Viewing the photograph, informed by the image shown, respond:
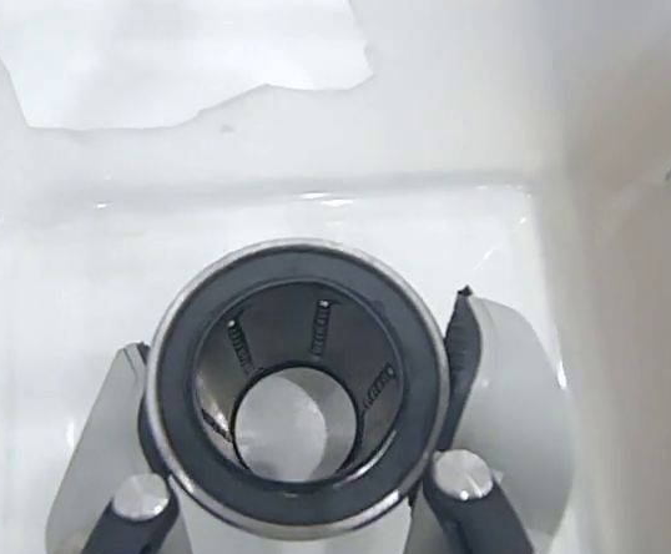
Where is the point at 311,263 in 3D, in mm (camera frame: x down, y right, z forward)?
(-2, -5, 113)

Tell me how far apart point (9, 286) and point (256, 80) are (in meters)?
0.10

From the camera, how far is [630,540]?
144 millimetres

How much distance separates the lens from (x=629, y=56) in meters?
0.14

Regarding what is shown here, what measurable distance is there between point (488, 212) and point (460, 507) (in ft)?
0.39

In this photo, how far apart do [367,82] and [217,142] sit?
4.3cm

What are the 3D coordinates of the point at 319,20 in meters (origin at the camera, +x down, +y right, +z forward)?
(-0.050, -0.004, 0.121)

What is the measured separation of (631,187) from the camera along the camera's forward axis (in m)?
0.14

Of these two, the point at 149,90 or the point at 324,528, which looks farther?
the point at 149,90

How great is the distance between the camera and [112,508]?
8.4 cm

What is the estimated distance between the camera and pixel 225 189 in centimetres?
18.1

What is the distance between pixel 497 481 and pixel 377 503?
0.80 inches

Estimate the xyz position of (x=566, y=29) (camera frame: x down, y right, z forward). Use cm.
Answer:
(-5.2, 4.8, 12.9)

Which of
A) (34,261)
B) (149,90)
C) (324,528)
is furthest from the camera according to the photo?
(34,261)

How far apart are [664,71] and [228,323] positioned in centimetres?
10.5

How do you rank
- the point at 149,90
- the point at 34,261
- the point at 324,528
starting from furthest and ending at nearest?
1. the point at 34,261
2. the point at 149,90
3. the point at 324,528

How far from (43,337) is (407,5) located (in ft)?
0.42

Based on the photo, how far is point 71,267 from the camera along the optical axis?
0.17 m

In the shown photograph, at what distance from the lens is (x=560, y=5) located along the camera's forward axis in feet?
0.40

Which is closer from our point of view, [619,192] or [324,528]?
[324,528]

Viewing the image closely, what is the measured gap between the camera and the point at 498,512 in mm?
83

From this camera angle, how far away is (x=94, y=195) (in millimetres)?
178

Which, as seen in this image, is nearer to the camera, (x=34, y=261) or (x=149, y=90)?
(x=149, y=90)
